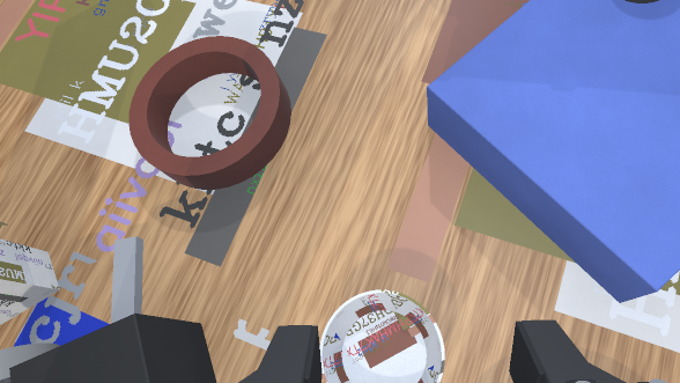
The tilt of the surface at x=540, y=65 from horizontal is 0°.
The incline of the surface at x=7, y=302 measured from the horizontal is 90°.
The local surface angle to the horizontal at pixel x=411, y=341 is 0°.
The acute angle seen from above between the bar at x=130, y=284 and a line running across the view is 83°.
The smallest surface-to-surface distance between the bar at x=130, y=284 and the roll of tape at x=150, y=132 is 4.2 cm.
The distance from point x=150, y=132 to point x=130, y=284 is 9.4 cm.
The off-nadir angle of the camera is 23°.
